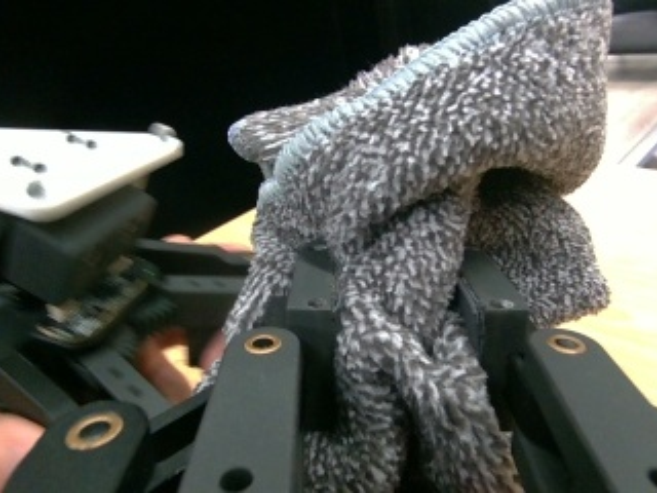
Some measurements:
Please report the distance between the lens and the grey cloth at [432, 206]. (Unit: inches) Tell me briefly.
Estimated at 3.2 inches.

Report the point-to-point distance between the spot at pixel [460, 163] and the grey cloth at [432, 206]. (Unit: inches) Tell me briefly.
They're about 0.4 inches apart.

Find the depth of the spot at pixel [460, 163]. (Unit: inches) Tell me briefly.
It's about 3.1 inches away.

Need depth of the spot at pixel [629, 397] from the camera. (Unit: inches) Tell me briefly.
The camera is 2.3 inches from the spot at pixel [629, 397].

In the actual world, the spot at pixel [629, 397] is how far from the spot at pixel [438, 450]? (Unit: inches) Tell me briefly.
approx 1.2 inches

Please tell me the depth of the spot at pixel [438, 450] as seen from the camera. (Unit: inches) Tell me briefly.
2.9 inches, roughly.

